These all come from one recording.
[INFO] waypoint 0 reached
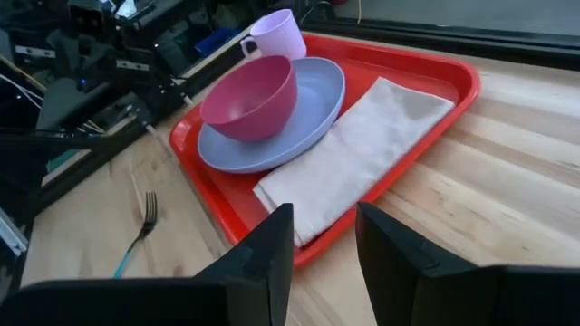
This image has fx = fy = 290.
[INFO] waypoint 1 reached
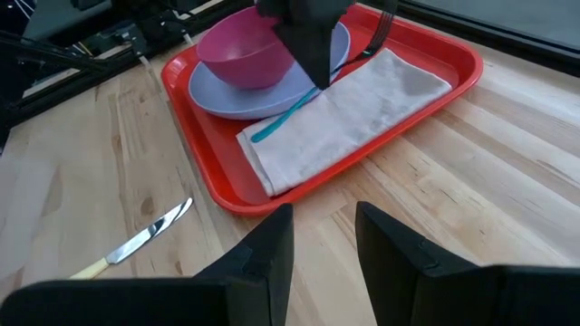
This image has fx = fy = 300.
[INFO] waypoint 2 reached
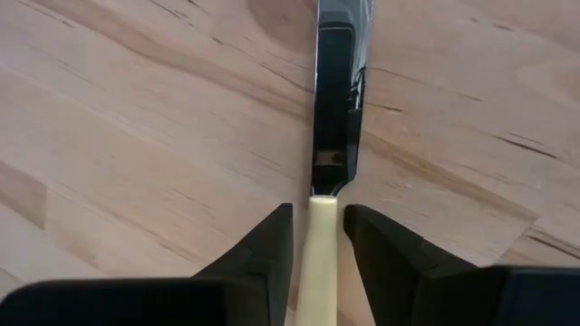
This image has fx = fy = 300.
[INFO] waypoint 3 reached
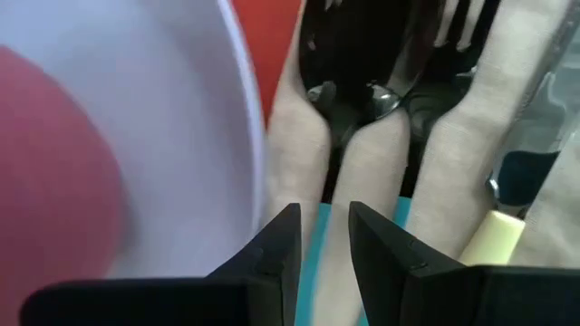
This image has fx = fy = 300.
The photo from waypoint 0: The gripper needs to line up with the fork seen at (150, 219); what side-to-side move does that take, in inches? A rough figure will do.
left: 9 in
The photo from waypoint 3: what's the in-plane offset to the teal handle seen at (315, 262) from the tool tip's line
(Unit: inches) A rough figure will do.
left: 0 in, down: 1 in
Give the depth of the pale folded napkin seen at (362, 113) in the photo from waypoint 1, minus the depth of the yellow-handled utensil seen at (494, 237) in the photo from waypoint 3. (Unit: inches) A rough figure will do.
10 in
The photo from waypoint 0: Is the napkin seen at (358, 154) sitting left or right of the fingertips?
right
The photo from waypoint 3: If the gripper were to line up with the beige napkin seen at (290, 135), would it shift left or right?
left
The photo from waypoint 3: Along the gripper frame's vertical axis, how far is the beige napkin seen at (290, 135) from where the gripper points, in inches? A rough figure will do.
up: 1 in
